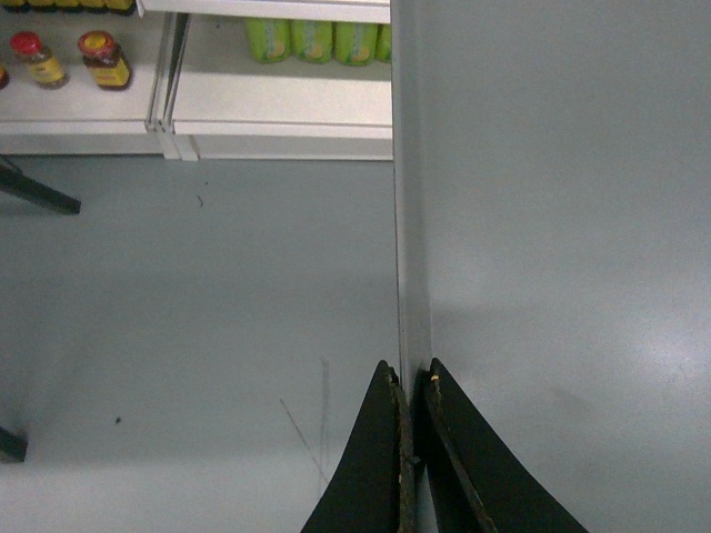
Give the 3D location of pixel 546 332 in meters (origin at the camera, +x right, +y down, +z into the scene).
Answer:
(0.043, 0.014, 0.108)

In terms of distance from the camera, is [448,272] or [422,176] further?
[422,176]

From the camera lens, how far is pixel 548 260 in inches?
4.39

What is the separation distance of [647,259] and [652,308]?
0.013 metres

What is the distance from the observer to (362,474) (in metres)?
0.067

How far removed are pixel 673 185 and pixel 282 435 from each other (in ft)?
2.853

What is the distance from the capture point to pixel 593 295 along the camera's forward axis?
11.1 cm

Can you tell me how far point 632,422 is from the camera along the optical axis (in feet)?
0.331

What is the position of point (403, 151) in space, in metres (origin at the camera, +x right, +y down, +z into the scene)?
(0.012, -0.040, 0.144)

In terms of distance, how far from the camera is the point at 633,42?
0.141 m

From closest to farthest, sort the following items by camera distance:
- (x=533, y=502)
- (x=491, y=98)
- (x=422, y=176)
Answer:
(x=533, y=502)
(x=491, y=98)
(x=422, y=176)

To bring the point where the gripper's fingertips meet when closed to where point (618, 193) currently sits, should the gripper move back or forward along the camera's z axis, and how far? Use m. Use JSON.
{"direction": "forward", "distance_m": 0.020}

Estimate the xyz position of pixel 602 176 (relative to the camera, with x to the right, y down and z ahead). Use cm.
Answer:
(6.4, -2.7, 12.1)

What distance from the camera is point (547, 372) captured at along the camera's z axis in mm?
105

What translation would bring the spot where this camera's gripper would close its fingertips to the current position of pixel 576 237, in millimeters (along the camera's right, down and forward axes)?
(45, -32, 14)

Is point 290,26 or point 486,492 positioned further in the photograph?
point 290,26

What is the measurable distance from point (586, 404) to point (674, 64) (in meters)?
0.115

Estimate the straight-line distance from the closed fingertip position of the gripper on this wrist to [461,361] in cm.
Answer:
1.8

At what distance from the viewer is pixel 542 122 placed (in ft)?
0.406

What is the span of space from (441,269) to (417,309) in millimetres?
14

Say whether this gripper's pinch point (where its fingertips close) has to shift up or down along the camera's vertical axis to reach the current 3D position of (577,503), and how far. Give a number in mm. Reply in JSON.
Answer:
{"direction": "down", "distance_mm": 27}

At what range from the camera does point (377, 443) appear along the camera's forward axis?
2.83 inches

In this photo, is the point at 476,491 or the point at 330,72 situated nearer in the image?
the point at 476,491

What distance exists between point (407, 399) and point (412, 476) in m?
0.014

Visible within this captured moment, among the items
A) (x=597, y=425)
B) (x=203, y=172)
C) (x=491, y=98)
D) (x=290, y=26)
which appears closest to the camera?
(x=597, y=425)

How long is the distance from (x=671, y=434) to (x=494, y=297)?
5.2 cm

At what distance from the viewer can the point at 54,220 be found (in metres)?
1.054
